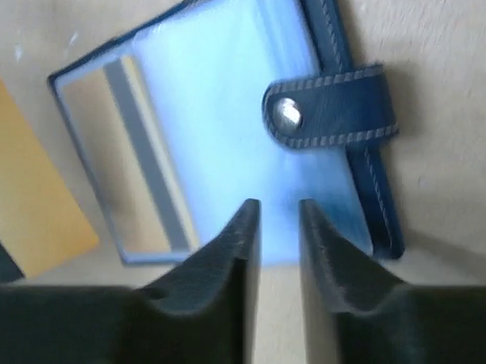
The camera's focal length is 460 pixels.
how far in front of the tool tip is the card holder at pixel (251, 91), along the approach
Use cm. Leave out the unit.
3.3
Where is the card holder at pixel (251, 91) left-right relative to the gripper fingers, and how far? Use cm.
1.0 to the left
